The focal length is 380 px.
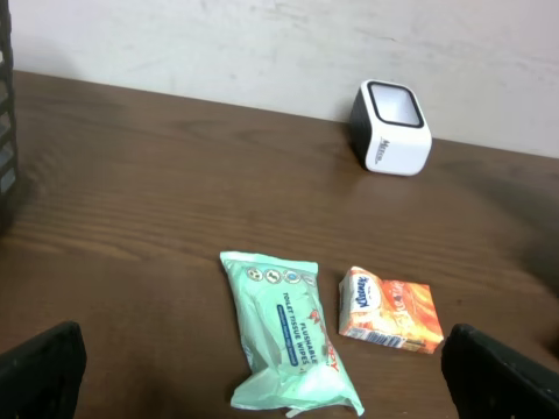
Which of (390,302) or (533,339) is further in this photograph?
(533,339)

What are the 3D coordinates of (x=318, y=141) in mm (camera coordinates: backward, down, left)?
(-553, -99, -56)

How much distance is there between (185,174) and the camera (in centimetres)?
41.7

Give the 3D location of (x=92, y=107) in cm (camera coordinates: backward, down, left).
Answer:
(-48.5, -13.4, 24.7)

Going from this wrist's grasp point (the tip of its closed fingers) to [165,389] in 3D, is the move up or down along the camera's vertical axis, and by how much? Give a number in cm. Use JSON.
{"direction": "down", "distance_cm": 7.9}

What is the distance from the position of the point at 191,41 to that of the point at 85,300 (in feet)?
1.334

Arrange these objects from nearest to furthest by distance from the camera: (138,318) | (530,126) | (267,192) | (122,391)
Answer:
(122,391)
(138,318)
(267,192)
(530,126)

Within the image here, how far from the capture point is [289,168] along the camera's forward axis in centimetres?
47.5

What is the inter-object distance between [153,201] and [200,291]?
0.390 feet

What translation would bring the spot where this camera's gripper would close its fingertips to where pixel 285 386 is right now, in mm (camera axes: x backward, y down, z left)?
(-133, 73, -9)

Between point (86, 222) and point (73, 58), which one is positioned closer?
point (86, 222)

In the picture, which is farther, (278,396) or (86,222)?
(86,222)

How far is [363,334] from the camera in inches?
11.19

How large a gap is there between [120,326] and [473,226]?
408 mm

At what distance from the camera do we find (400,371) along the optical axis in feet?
0.929

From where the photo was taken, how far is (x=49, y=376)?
0.083 meters

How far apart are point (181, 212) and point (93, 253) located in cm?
9.1

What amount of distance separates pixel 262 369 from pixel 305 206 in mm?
214

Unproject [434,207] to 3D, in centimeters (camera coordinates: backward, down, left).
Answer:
(-48.1, -0.2, -19.4)

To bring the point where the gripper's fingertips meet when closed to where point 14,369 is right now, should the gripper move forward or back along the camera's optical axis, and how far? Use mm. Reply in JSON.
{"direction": "back", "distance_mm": 23}

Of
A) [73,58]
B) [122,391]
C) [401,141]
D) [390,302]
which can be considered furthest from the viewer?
[73,58]

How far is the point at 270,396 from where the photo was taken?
0.738 ft

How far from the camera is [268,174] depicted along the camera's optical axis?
45.5 cm

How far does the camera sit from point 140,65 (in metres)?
0.547

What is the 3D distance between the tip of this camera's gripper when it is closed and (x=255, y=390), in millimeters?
151

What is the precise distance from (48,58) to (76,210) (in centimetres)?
32.9

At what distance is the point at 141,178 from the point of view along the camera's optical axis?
39.2 centimetres
